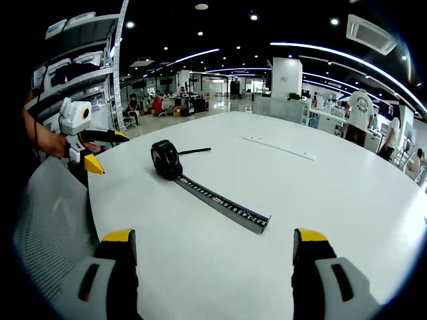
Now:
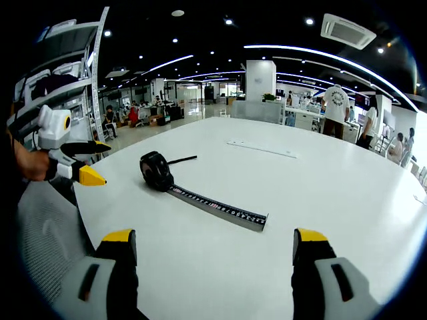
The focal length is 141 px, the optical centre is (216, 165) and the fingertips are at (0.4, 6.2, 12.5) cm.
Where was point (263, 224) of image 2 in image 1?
[263, 226]
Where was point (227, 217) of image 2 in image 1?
[228, 213]
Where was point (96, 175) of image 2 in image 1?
[96, 165]
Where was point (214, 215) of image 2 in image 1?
[216, 210]
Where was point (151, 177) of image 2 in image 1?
[160, 164]
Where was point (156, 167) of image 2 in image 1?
[165, 155]
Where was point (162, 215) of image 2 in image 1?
[166, 205]
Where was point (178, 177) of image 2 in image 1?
[188, 168]
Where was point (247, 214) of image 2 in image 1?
[249, 213]
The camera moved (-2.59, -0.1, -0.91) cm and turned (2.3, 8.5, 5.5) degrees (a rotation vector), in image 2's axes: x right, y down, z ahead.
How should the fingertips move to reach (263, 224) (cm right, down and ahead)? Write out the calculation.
Same point in image 1: (263, 226)
Lens distortion: significant, but it mostly cancels in the depth
Corrected for the turn = (263, 226) rotated by (-2.3, -8.5, -5.5) degrees = (247, 226)
Parallax in x = 247 - 263 = -16 px
Pixels from centre = 247 - 216 = 31 px
Depth = (focal length * move right - pixels from centre * move ahead) / parallax = (141 * (-2.59) - 31 * (-0.91)) / (-16) = (-365.19 - (-28.21)) / (-16) = -336.98 / (-16) = 21.1 cm
Right of the camera ≈ 7.9 cm
Down from the camera ≈ 10.0 cm
Offset = (right, down, depth) - fingertips = (7.9, 10.0, 21.1) - (0.4, 6.2, 12.5) = (7.5, 3.8, 8.6) cm
Would the fingertips close on that exact spot? no
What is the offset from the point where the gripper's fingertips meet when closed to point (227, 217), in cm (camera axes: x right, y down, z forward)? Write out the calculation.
Same point in image 1: (228, 213)
Lens distortion: small
Corrected for the turn = (228, 213) rotated by (-2.3, -8.5, -5.5) degrees = (212, 219)
Parallax in x = 212 - 227 = -15 px
Pixels from centre = 212 - 216 = -4 px
Depth = (focal length * move right - pixels from centre * move ahead) / parallax = (141 * (-2.59) - (-4) * (-0.91)) / (-15) = (-365.19 - 3.64) / (-15) = -368.83 / (-15) = 24.6 cm
Right of the camera ≈ 2.0 cm
Down from the camera ≈ 9.5 cm
Offset = (right, down, depth) - fingertips = (2.0, 9.5, 24.6) - (0.4, 6.2, 12.5) = (1.6, 3.3, 12.1) cm
Would the fingertips close on that exact spot? no
